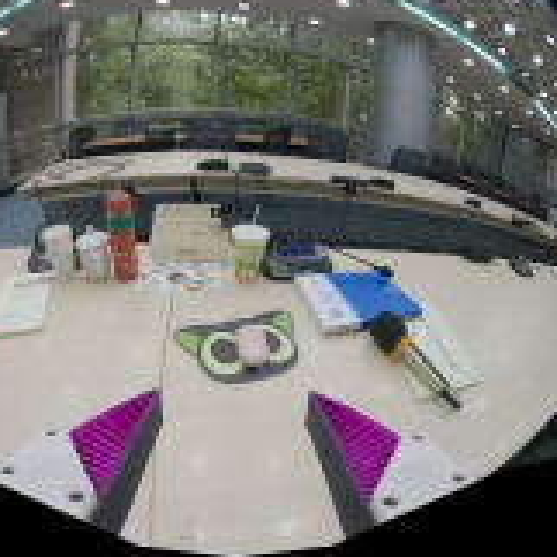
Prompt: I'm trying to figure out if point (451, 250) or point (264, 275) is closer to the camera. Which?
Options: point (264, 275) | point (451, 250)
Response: point (264, 275)

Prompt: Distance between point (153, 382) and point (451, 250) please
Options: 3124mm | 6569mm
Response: 3124mm

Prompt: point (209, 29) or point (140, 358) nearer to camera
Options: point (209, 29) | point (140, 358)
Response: point (140, 358)

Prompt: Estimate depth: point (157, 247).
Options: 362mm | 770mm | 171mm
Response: 770mm

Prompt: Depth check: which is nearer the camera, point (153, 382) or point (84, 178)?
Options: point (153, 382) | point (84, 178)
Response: point (153, 382)

